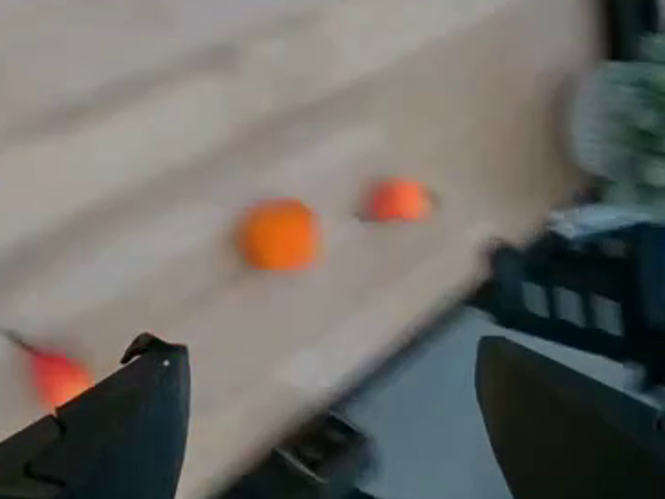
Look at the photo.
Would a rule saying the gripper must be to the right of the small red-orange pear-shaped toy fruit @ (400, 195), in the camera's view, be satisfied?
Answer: No.
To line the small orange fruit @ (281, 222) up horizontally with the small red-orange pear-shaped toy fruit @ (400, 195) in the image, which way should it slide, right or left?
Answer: Right.
